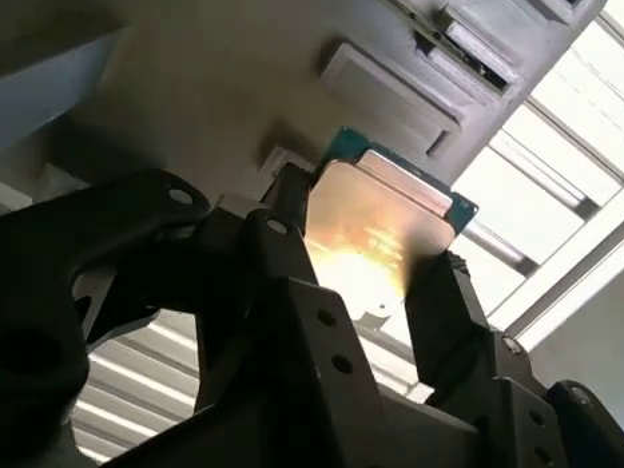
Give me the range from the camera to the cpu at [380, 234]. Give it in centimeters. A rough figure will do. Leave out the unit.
14

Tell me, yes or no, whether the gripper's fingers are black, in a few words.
Yes, they are black.

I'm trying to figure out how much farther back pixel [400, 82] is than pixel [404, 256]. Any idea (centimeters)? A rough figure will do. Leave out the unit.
6

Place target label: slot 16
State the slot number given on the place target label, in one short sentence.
The label gives slot 16.

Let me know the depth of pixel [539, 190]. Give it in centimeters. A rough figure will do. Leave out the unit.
24

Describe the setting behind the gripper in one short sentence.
Behind the gripper is a grey panel with raised and recessed shapes, next to bright white slats.

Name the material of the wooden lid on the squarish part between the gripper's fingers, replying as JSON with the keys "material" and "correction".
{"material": "metal", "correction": "The lid looks like shiny metal, not wood."}

